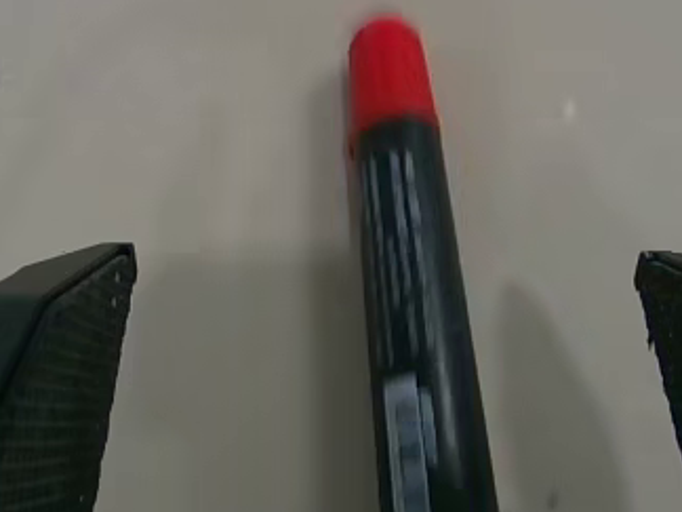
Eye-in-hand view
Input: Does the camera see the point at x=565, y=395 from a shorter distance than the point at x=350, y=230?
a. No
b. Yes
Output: b
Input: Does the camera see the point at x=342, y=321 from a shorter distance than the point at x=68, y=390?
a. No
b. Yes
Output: a
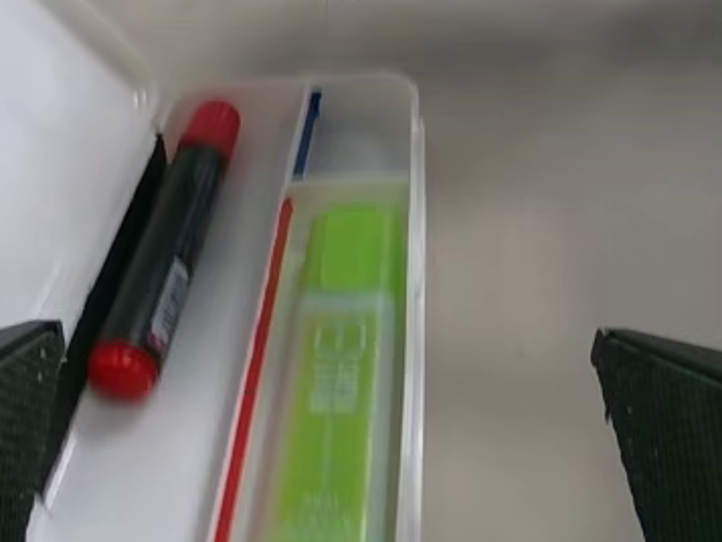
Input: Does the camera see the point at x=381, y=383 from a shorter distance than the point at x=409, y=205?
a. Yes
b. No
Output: a
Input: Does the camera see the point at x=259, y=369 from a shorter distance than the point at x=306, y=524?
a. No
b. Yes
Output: a
